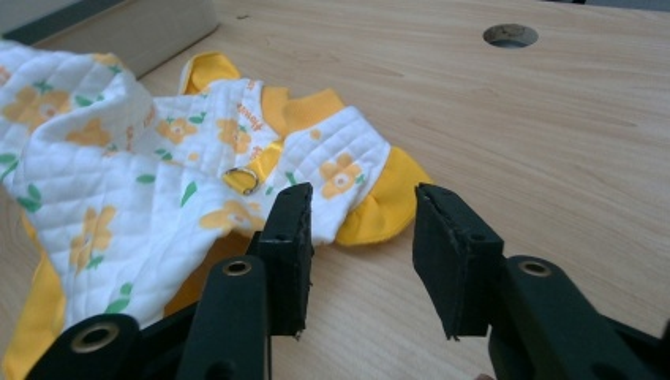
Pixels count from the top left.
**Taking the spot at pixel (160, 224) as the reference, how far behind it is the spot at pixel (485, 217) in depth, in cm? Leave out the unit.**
7.0

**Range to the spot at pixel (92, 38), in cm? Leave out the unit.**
32.9

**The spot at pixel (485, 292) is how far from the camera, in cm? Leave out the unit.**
7.3

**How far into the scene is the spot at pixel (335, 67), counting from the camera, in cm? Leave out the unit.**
34.1

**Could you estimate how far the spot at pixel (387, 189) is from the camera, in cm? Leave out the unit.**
20.5

